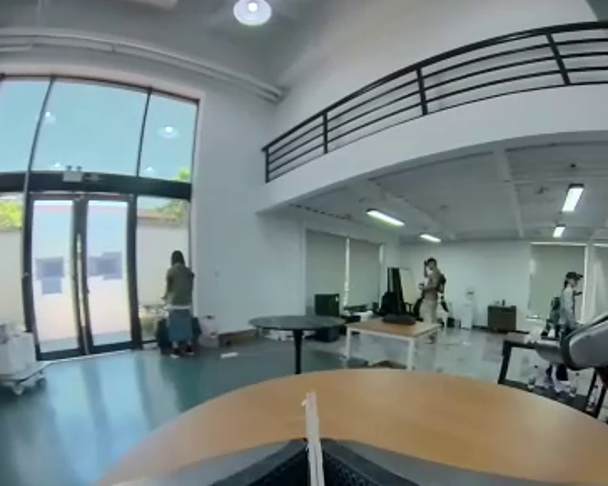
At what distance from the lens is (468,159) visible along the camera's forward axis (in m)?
2.792

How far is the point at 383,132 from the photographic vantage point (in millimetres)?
2889

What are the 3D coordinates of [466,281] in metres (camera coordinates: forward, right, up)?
(6.013, 4.335, -0.812)

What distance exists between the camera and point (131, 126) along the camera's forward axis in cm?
367.5

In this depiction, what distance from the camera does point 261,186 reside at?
476.0 cm

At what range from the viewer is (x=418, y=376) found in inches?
24.26

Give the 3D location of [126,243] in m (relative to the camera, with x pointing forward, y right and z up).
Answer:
(3.456, -2.670, 0.136)

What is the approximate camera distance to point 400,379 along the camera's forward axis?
59.8 cm

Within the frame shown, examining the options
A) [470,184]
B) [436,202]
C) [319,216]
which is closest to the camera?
[470,184]

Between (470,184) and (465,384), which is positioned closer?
(465,384)

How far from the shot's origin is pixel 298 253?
208.40 inches

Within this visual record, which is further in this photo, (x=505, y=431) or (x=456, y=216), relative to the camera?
(x=456, y=216)

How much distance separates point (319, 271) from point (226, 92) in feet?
13.305

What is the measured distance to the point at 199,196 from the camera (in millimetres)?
4106

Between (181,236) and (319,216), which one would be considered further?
(319,216)

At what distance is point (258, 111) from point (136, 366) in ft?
15.867

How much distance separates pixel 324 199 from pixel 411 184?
163.3cm

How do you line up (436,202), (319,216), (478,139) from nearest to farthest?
1. (478,139)
2. (436,202)
3. (319,216)

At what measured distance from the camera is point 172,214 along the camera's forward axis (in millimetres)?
4011

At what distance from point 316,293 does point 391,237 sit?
2.930 m

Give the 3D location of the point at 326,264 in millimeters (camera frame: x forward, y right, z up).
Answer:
(5891, 523, -493)

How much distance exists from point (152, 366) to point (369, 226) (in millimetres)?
5929

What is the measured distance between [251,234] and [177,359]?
2492 millimetres
